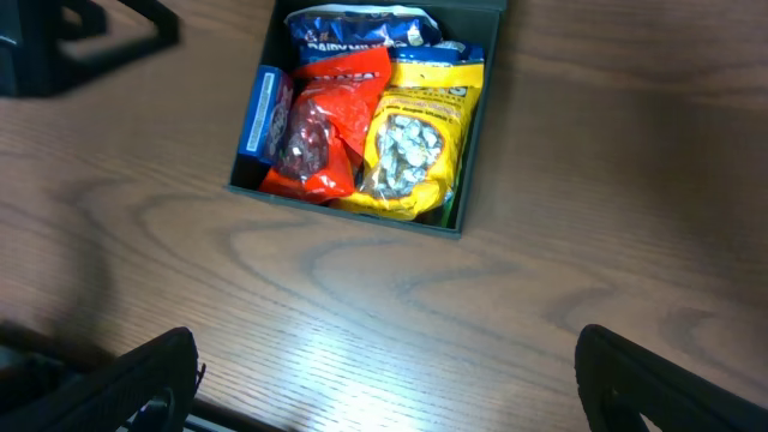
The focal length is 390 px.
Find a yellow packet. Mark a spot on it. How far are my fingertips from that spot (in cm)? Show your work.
Where the fingertips would meet: at (379, 357), depth ≈ 9.5 cm
Yellow packet: at (423, 118), depth ≈ 32.0 cm
Forward = object depth − fingertip depth = 32.0 − 9.5 = 22.5 cm
Right of the fingertips ≈ 3.5 cm
Down from the fingertips ≈ -11.3 cm
Total distance = √(forward² + right² + down²) = √(22.5² + 3.5² + (-11.3)²) = 25.4 cm
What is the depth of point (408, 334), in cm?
36.3
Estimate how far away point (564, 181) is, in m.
0.355
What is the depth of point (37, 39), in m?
0.143
